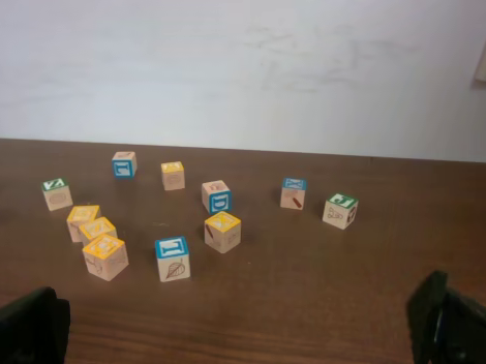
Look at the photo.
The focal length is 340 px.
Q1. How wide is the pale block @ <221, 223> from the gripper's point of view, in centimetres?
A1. Around 3.9 centimetres, I'd say.

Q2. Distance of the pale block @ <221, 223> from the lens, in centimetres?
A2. Somewhere near 36.6 centimetres.

